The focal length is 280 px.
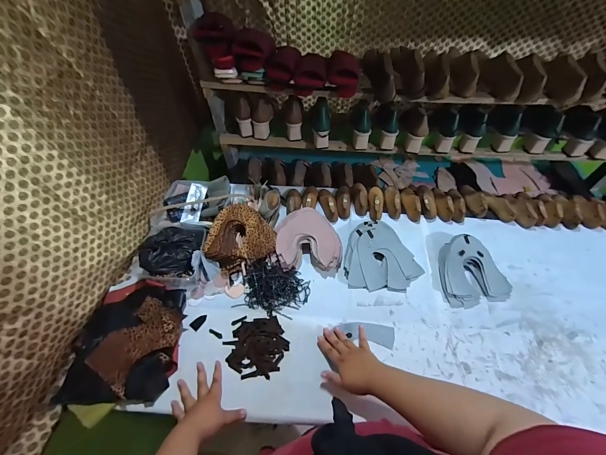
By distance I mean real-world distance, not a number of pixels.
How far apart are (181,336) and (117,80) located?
2.211 ft

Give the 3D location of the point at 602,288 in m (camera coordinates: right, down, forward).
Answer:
(0.817, 0.165, 0.739)

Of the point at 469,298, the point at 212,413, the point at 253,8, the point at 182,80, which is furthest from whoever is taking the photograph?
the point at 182,80

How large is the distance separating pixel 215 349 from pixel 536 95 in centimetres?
107.6

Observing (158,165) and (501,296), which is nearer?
(501,296)

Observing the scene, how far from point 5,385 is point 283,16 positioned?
1217 millimetres

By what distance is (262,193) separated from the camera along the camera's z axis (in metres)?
0.964

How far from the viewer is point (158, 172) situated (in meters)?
0.910

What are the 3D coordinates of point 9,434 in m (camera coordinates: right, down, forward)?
(-0.580, 0.410, 0.562)

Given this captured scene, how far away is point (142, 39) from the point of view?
82.7 cm

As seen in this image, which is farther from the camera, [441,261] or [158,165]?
[158,165]

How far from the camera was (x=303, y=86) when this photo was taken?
2.560ft

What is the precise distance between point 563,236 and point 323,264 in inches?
30.04

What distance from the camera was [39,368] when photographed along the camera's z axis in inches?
23.33

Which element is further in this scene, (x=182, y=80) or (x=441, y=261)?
(x=182, y=80)

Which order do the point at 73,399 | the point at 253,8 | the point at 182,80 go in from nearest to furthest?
the point at 73,399, the point at 253,8, the point at 182,80

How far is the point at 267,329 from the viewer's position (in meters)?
0.680

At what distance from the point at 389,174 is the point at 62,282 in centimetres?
114.9

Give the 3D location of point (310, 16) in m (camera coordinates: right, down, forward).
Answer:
(0.027, -0.739, 0.958)

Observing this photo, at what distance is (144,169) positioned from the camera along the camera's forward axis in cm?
84.6

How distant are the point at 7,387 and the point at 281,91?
893 mm

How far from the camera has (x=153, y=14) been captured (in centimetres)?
86.1

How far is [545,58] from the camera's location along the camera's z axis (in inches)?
39.35
